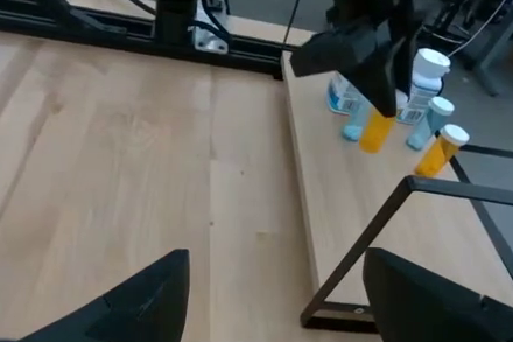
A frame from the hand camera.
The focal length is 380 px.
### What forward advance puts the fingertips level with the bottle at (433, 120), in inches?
about 13.3 inches

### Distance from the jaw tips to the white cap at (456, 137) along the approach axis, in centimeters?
about 28.0 centimeters

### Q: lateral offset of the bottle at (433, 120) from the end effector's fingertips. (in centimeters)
right 21.0 centimeters

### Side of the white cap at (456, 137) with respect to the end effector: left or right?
right

